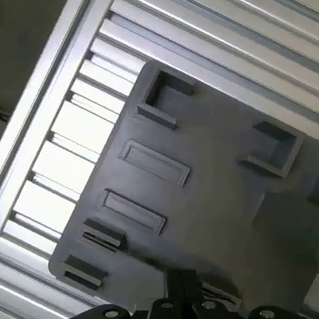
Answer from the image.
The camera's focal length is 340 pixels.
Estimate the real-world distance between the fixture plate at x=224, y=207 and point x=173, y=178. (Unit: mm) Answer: About 52 mm apart.
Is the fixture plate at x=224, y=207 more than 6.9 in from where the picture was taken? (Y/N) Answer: Y
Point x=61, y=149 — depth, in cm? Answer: 30.3 cm or so.
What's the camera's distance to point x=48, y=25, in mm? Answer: It's 1150 mm away.
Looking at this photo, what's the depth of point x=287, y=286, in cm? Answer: I'd estimate 29.8 cm.
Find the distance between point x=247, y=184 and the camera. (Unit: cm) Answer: I'd estimate 29.6 cm.
